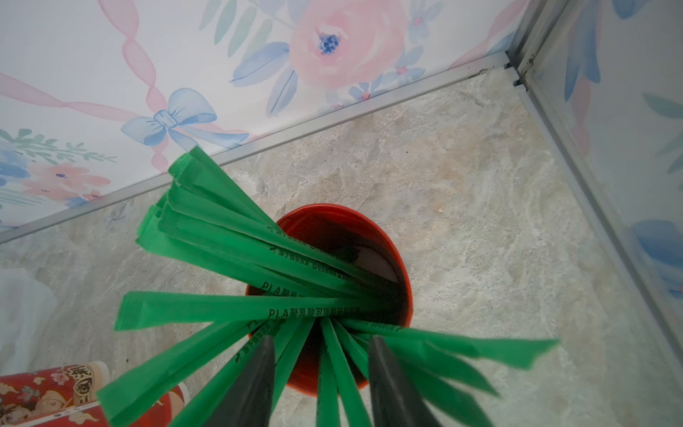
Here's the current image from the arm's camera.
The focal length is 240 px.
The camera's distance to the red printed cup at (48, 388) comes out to 28.6 centimeters.
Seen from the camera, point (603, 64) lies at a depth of 25.0 centimeters.
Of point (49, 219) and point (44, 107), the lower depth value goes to point (44, 107).
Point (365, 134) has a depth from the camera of 34.0 centimeters.
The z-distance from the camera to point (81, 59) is 26.2 centimeters.
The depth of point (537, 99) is 30.2 centimeters.
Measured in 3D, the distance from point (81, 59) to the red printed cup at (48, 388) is 36.1 centimeters.
